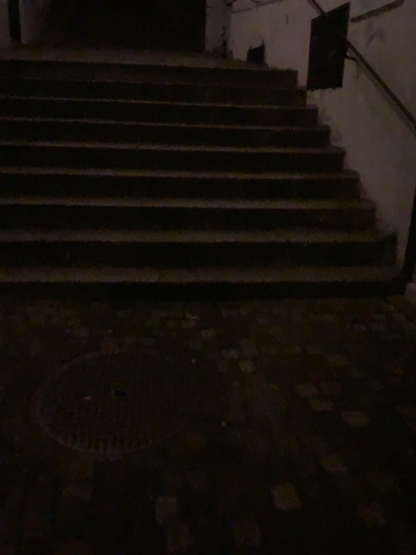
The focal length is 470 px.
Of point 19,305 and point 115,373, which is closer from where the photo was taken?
point 115,373

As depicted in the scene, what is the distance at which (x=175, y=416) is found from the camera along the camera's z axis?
6.18 feet

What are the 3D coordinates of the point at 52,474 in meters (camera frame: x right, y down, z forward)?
(-0.52, 0.68, 1.57)

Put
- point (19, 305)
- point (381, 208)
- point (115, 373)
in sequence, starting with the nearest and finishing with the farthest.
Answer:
point (115, 373) → point (19, 305) → point (381, 208)

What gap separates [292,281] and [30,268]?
1.60m

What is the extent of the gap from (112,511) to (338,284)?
6.33 feet

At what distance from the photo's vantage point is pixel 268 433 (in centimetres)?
177

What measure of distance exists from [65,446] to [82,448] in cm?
6

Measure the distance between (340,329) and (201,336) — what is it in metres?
0.74

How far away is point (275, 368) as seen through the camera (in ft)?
7.13

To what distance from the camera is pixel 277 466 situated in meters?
1.62

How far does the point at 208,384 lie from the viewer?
2.09 meters

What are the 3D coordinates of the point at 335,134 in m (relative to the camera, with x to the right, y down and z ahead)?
(1.08, -1.15, 3.90)

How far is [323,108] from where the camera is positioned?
13.7 ft

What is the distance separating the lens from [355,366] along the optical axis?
2.17 metres

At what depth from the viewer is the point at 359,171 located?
139 inches

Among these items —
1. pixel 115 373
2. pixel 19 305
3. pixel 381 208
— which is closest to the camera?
pixel 115 373

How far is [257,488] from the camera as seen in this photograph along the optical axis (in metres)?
1.53

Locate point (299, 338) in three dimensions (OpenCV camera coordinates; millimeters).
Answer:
(477, 346, 2418)

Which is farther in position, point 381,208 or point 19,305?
point 381,208

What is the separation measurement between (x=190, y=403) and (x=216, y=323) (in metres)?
0.68

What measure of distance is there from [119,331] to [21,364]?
52 centimetres

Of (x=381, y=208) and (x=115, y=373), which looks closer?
(x=115, y=373)
